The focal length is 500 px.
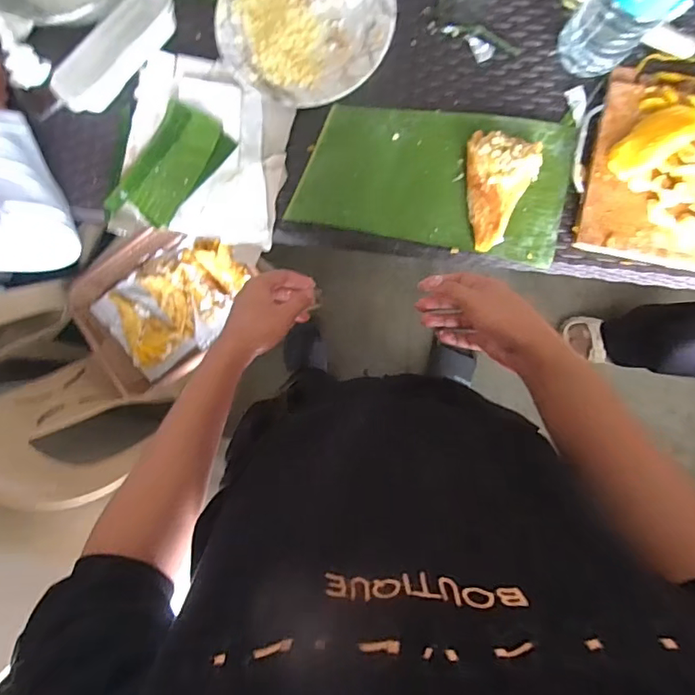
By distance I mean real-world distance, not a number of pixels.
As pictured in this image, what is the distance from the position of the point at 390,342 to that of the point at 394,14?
2.654ft

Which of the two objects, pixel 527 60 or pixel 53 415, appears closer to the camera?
pixel 527 60

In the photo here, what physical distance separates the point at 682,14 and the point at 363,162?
39.6 centimetres

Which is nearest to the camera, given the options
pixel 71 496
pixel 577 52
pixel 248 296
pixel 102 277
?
pixel 248 296

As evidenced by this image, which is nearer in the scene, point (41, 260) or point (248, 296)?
point (248, 296)

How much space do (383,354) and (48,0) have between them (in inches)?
38.55

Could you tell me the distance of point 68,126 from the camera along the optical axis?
61.2cm

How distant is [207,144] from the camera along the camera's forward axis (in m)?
0.61

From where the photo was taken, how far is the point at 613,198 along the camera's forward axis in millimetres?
608

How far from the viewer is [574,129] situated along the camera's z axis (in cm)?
61.4

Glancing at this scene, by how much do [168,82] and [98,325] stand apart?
0.50 meters

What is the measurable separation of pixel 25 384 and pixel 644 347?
128.6 centimetres

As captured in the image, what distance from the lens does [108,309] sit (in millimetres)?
929

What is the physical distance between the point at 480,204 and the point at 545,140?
0.12m

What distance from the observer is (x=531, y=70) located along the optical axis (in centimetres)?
61.9

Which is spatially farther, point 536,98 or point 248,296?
point 536,98

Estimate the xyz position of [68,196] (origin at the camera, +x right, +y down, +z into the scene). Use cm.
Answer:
(-37.7, -20.4, 62.4)

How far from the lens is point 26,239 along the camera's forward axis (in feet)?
1.91

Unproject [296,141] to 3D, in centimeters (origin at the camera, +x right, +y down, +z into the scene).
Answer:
(-6.8, -26.6, 61.9)

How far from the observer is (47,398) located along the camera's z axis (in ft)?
2.61

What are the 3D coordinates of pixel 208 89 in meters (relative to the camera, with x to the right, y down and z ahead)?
(-0.182, -0.335, 0.610)

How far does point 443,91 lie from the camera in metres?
0.62

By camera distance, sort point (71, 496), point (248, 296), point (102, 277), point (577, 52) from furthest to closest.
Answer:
1. point (102, 277)
2. point (71, 496)
3. point (577, 52)
4. point (248, 296)
